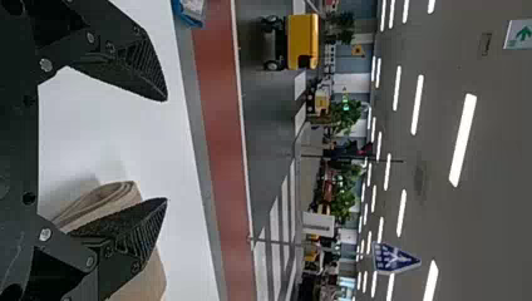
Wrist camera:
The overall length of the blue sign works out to 0.5 metres.
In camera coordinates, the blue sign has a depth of 3.0 metres.
